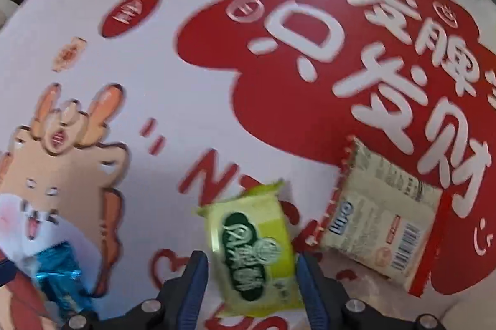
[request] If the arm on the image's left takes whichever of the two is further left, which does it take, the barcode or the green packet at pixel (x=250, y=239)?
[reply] the green packet
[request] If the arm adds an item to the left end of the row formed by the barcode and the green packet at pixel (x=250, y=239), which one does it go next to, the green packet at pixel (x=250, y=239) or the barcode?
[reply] the green packet
